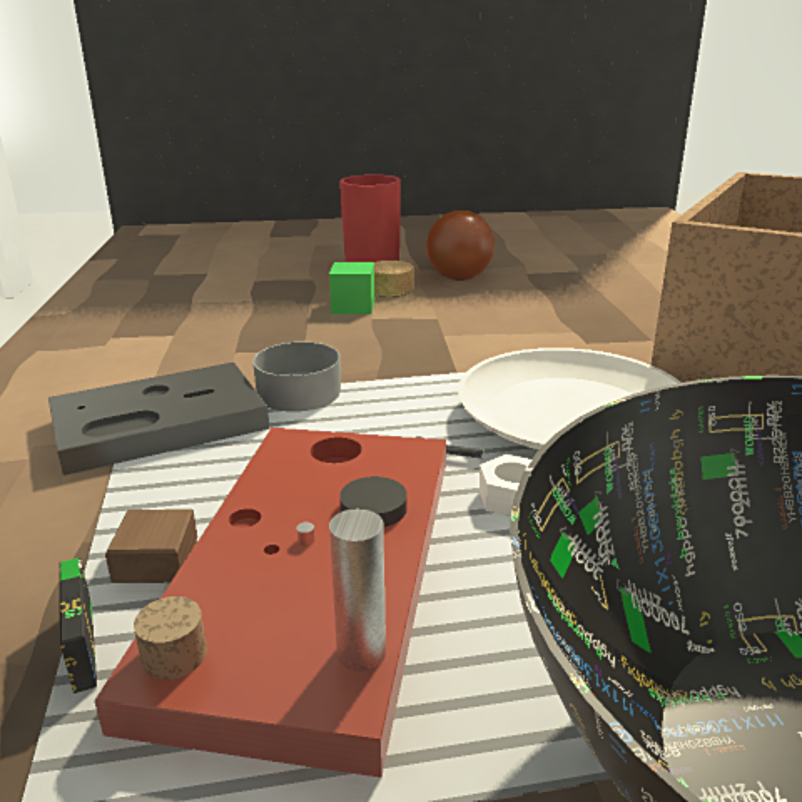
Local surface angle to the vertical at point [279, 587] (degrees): 90°
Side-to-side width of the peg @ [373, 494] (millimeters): 33 millimetres
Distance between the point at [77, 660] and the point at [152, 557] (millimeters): 64 millimetres
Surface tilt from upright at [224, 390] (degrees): 90°
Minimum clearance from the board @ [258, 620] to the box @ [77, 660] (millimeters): 13 millimetres
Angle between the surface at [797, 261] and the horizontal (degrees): 90°
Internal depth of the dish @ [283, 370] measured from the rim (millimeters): 23 millimetres
